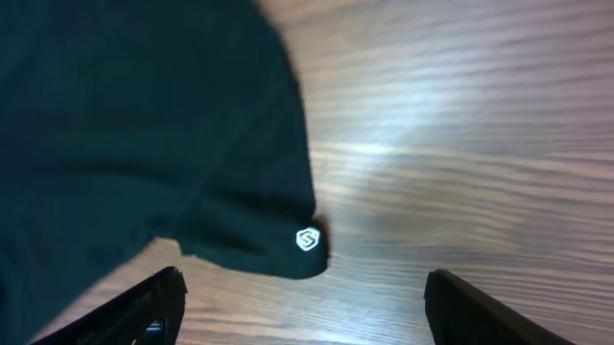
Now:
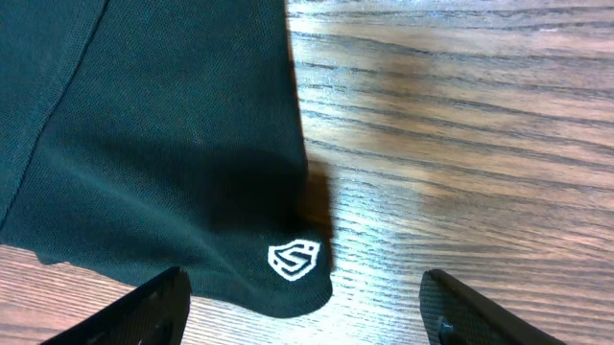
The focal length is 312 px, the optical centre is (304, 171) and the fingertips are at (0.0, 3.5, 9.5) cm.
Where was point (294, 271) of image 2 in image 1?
[307, 245]
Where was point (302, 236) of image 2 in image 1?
[311, 227]
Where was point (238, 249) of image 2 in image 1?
[280, 232]
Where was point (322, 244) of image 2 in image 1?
[321, 234]
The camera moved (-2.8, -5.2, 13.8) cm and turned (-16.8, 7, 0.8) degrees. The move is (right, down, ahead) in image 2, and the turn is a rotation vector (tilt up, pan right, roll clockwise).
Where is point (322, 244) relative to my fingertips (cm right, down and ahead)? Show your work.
Same point in image 1: (321, 234)
Lens distortion: small
With the camera's turn undone = (321, 234) rotated by (16.8, -7, -0.8) degrees = (283, 142)
Disparity in y = 142 - 244 = -102 px
Pixels from centre = 142 - 171 = -29 px
Depth = (focal length * move down - pixels from centre * move ahead) / disparity = (312 * (-5.2) - (-29) * 13.8) / (-102) = (-1622.4 - (-400.2)) / (-102) = -1222.2 / (-102) = 12.0 cm
Right of the camera = (x - centre x) * depth / focal length = (322 - 304) * 12.0 / 312 = 0.7 cm
Down from the camera = (y - centre y) * depth / focal length = (244 - 171) * 12.0 / 312 = 2.8 cm
Offset = (right, down, depth) - fingertips = (0.7, 2.8, 12.0) - (0.0, 3.5, 9.5) = (0.7, -0.7, 2.5) cm
Between the fingers? no
